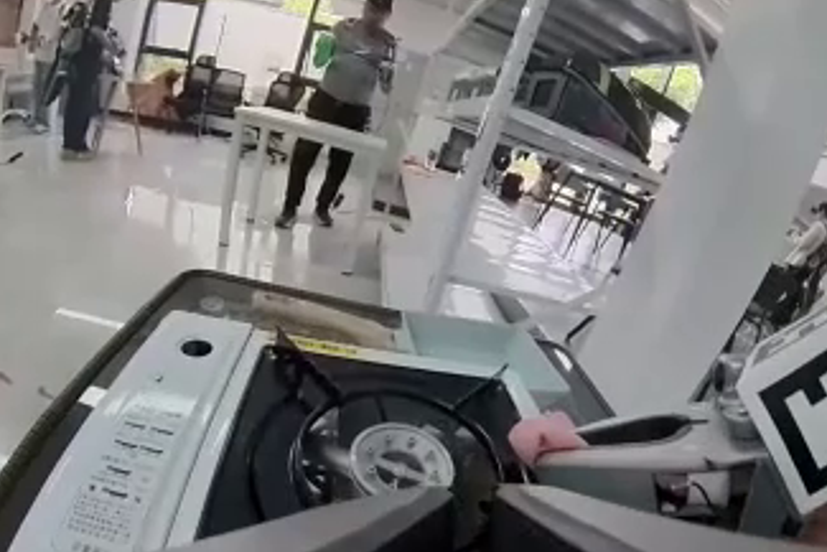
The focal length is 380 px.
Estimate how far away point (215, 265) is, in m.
1.775
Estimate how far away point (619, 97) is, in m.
0.911
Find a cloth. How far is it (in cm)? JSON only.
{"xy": [545, 438], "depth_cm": 22.4}
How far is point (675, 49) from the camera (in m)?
1.004
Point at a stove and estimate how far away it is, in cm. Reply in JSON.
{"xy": [164, 456], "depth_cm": 16.6}
